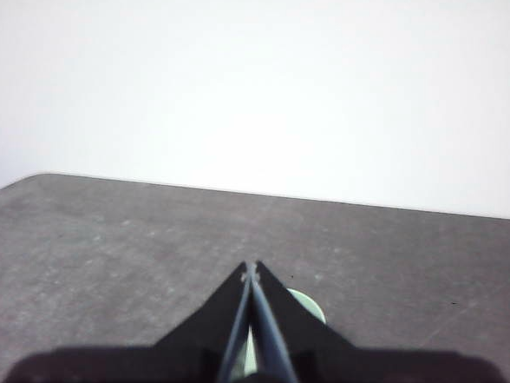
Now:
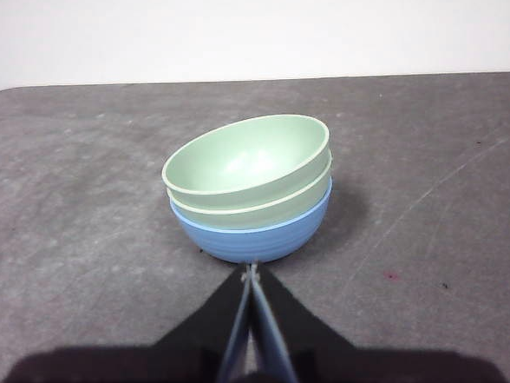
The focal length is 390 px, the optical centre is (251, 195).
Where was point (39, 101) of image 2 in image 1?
[69, 195]
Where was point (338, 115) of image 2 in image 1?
[336, 249]
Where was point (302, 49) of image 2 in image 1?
[307, 176]
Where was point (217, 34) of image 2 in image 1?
[234, 155]
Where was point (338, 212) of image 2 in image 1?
hidden
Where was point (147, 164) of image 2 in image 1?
[168, 291]
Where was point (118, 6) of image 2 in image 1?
[151, 123]
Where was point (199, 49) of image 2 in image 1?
[217, 165]
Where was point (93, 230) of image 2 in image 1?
hidden
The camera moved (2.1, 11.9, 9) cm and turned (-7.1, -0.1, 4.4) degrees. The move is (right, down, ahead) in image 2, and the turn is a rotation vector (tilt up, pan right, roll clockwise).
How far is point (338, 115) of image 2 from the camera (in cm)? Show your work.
In image 1: (336, 249)
Lens distortion: small
Without the rotation = (336, 249) rotated by (7.1, 0.1, -4.4) degrees = (338, 194)
Parallax in y = 194 - 115 = 79 px
Pixels from centre = 194 - 195 = -1 px
Depth = (focal length × move down - pixels from centre × move ahead) / parallax = (390 × 11.9 - (-1) × 9) / 79 = (4641 - (-9)) / 79 = 4650 / 79 = 58.9 cm
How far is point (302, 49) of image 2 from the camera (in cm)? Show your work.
In image 1: (307, 176)
Lens distortion: small
Without the rotation = (307, 176) rotated by (7.1, 0.1, -4.4) degrees = (305, 123)
Parallax in y = 123 - 49 = 74 px
Pixels from centre = 123 - 195 = -72 px
Depth = (focal length × move down - pixels from centre × move ahead) / parallax = (390 × 11.9 - (-72) × 9) / 74 = (4641 - (-648)) / 74 = 5289 / 74 = 71.5 cm
